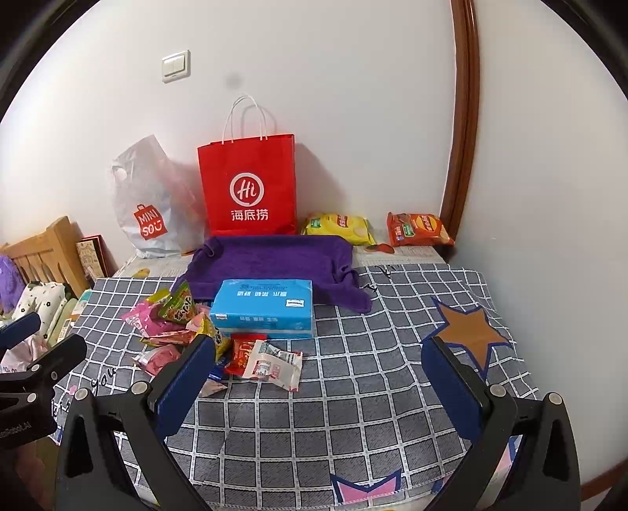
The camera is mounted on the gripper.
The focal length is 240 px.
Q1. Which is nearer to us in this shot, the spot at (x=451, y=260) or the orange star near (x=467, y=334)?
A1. The orange star near (x=467, y=334).

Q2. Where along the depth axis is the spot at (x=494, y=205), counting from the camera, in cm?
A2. 48.2 cm.

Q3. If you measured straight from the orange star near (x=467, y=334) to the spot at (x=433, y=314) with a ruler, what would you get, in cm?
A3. 7.6 cm.

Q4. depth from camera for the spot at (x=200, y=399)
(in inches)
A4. 10.0 in.

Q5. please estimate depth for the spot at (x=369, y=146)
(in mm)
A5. 583 mm.

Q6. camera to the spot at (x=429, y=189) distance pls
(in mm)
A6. 655 mm.

